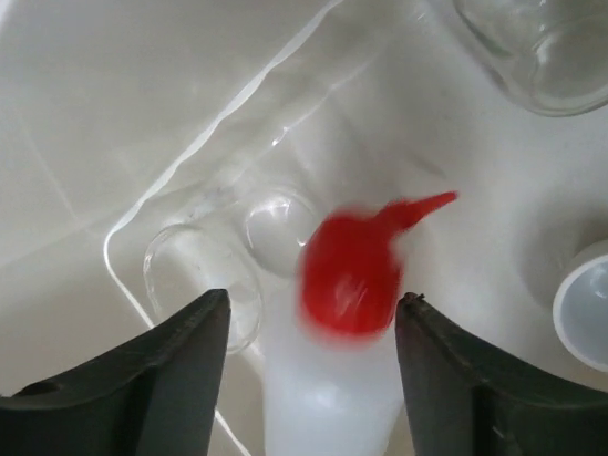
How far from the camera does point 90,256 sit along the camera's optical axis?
0.241 meters

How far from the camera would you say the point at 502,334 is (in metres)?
0.210

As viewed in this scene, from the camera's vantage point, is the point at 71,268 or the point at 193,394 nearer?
the point at 193,394

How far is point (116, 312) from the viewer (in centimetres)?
24.6

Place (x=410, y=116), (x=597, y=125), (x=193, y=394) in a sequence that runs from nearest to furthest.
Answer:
(x=193, y=394) → (x=597, y=125) → (x=410, y=116)

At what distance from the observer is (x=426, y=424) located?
0.105 metres

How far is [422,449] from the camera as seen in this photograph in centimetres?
11.1

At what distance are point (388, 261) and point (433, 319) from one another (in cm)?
3.8

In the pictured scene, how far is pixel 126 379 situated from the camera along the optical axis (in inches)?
3.13

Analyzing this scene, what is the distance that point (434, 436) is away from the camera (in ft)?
0.325

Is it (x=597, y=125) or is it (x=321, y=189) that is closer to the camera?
(x=597, y=125)

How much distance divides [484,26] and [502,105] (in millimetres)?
30

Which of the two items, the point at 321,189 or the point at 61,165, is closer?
the point at 61,165

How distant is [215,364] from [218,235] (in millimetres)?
138

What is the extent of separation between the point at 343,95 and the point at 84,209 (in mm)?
123

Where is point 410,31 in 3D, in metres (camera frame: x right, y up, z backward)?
(0.042, 0.077, -0.189)

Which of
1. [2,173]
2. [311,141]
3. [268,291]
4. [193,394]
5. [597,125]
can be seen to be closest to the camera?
[193,394]

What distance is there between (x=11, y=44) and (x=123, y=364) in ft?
0.244

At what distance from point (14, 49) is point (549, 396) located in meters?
0.125

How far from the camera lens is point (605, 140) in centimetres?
17.1

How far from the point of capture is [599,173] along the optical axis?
0.175 meters

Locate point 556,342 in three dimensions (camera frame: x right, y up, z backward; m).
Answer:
(0.109, -0.049, -0.200)

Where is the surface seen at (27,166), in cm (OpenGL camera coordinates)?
(-8.7, 1.9, -15.4)
